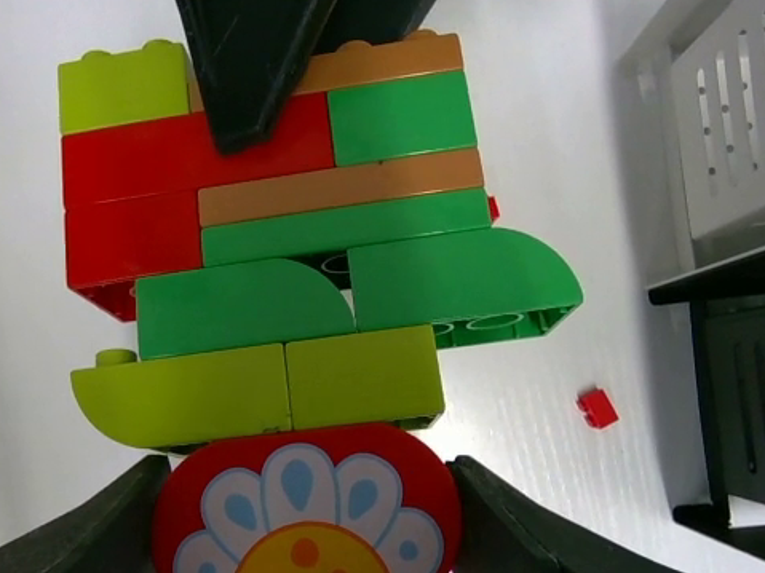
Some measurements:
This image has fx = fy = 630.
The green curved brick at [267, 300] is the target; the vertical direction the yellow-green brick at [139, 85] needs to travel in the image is down.
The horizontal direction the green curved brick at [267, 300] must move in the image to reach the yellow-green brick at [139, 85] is left.
